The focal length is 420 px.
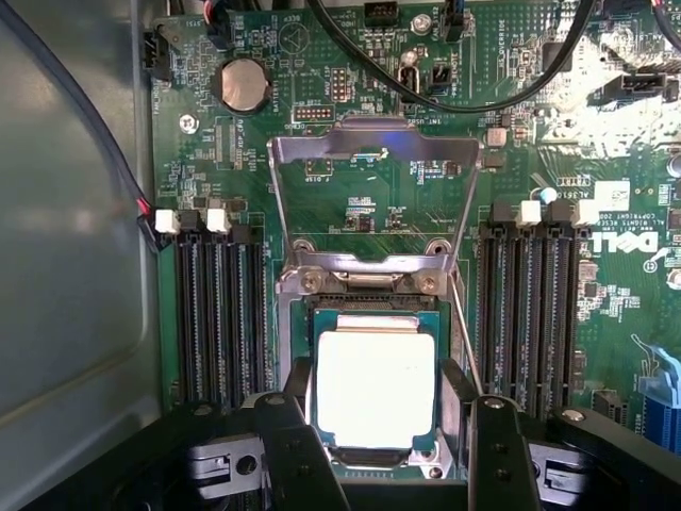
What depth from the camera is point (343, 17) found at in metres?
0.166

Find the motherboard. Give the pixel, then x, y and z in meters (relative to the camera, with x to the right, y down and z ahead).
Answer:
[320,65], at (-0.008, -0.079, 0.169)

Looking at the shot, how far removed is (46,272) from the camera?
0.122m

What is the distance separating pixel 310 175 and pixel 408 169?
4.0cm

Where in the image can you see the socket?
(351, 461)

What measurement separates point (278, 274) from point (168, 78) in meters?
0.093

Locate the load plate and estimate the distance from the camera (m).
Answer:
(374, 137), 0.117 m

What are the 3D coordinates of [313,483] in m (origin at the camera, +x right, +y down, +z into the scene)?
(-0.005, 0.040, 0.074)

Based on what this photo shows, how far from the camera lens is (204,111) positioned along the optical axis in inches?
6.84

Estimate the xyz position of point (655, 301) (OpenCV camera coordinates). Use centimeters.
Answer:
(12.7, 1.7, 16.6)

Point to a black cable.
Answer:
[468,109]

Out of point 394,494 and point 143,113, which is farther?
point 143,113

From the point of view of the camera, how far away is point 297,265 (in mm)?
173

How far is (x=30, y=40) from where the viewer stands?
0.115m

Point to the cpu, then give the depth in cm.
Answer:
(376, 386), 14.0 cm

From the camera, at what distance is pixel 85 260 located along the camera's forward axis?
0.139 metres

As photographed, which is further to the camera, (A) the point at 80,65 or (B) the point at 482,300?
(B) the point at 482,300

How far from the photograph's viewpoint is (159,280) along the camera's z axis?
179mm

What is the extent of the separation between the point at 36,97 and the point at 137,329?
0.300 ft

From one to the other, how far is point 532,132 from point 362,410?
12.4 centimetres

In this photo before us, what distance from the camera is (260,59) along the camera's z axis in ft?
0.558

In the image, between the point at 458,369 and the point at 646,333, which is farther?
the point at 646,333
